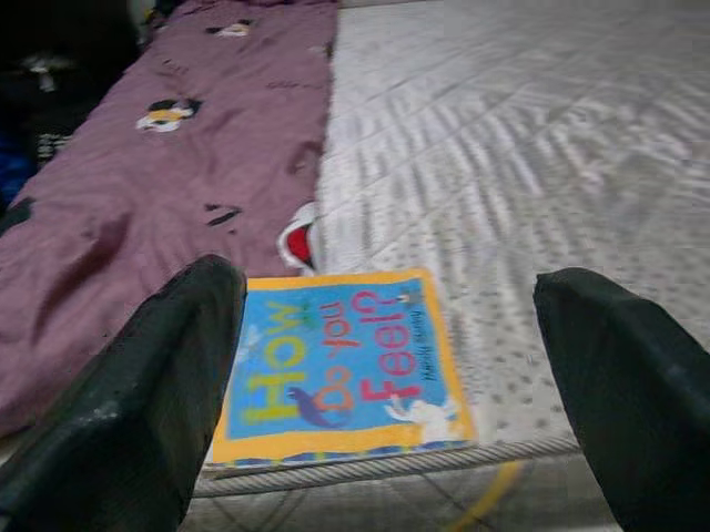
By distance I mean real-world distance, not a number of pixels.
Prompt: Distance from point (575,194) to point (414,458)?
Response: 14.9 in.

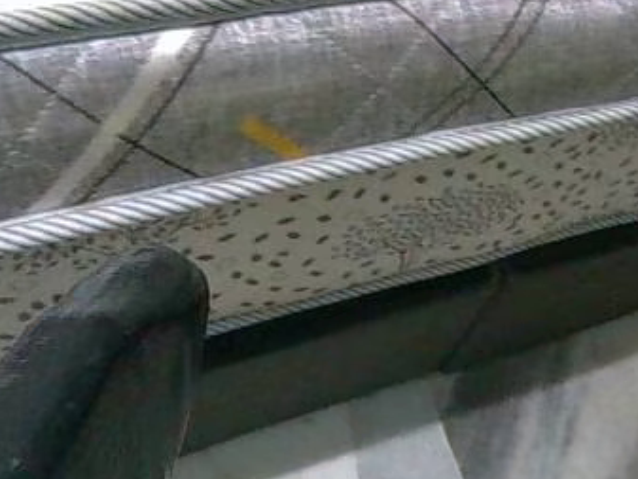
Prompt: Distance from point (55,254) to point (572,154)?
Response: 9.9 in.

